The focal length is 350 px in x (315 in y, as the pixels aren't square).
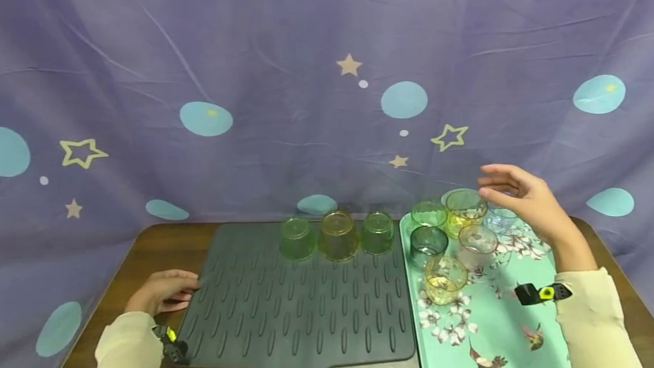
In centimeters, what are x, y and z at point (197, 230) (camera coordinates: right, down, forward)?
(-27.4, 11.0, 78.6)

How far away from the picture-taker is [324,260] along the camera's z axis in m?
0.714

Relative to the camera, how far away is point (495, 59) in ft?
1.510

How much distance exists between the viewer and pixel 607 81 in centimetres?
48.9

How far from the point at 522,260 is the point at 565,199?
0.192m

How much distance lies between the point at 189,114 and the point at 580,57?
0.582 m

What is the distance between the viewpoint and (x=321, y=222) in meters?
0.675

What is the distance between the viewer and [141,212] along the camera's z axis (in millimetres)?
760

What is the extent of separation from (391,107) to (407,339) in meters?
0.429

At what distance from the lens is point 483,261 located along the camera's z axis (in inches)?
26.71

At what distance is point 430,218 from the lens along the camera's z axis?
0.766 m

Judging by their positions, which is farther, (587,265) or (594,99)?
(594,99)

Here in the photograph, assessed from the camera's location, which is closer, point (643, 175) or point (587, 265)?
point (587, 265)

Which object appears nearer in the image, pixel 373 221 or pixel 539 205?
pixel 539 205

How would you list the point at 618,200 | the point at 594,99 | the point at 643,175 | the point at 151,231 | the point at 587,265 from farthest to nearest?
the point at 151,231 > the point at 618,200 > the point at 643,175 > the point at 594,99 > the point at 587,265

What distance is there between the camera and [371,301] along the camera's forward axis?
64.7 cm

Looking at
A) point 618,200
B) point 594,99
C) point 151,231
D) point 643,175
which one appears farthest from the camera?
point 151,231

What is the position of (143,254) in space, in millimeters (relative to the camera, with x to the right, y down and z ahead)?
(-368, 158, 761)

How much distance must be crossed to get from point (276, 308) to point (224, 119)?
37.7cm

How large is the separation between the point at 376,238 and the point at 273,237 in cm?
22.0

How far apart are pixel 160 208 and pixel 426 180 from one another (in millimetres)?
542

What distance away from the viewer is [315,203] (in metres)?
0.743

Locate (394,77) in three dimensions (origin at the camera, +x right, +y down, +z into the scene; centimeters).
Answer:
(9.9, -17.4, 49.6)
